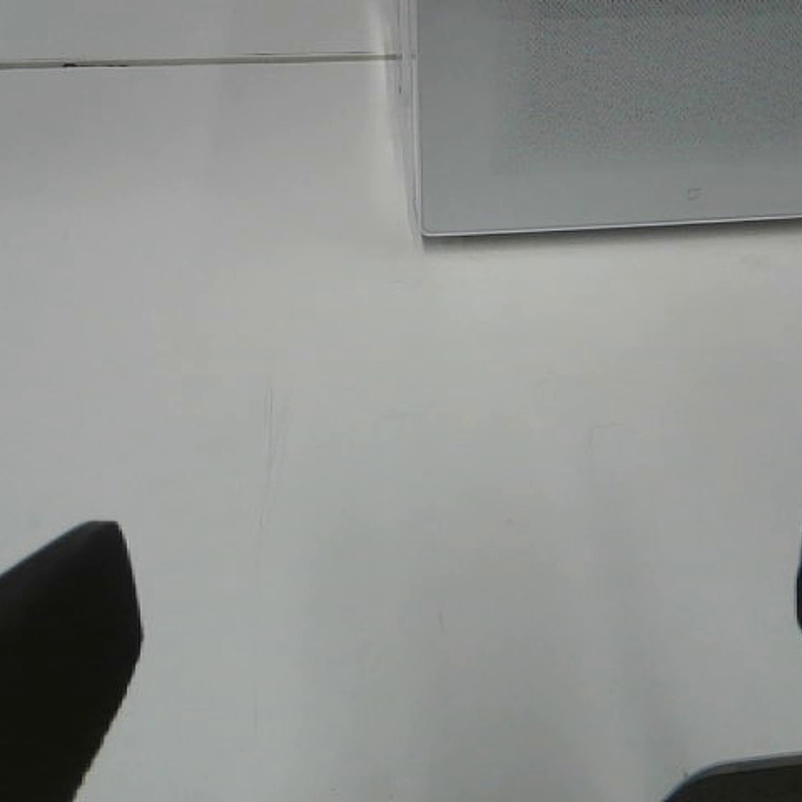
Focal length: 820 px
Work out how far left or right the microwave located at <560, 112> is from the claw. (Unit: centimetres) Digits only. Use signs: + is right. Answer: 5.4
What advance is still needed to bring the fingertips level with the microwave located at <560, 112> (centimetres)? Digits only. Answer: 37.7
